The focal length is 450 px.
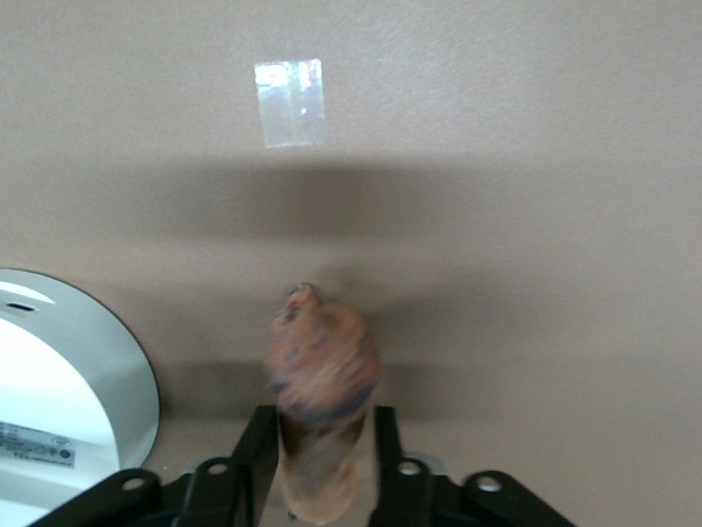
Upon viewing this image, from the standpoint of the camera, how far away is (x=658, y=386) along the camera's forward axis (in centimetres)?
19.7

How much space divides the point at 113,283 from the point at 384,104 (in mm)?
130

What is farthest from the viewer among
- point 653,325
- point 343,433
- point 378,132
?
point 653,325

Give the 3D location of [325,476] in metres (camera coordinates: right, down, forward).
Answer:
(-0.009, 0.074, 0.156)

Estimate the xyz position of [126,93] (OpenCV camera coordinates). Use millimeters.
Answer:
(-83, -62, 165)

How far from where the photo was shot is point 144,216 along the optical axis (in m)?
0.18

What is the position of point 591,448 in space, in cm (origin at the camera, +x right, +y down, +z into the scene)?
(11.1, 8.5, 20.6)

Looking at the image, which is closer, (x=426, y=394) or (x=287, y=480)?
(x=287, y=480)

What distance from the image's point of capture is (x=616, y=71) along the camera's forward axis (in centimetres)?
16.3

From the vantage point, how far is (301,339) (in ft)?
0.42

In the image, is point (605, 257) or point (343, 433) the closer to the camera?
point (343, 433)

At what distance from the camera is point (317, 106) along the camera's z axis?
0.17 m

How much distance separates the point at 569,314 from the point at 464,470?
0.09 m

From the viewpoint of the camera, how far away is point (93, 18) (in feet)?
0.52

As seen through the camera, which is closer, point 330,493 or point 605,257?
point 330,493

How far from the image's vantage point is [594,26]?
0.520 ft

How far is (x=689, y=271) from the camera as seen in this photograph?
0.601ft

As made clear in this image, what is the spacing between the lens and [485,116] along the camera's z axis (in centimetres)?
16.7

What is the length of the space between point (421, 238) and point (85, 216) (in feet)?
0.44

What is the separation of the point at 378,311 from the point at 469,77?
97 mm

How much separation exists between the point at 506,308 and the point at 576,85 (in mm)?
89

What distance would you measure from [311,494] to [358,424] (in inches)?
1.35

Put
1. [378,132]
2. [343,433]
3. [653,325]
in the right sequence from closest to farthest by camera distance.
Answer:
1. [343,433]
2. [378,132]
3. [653,325]
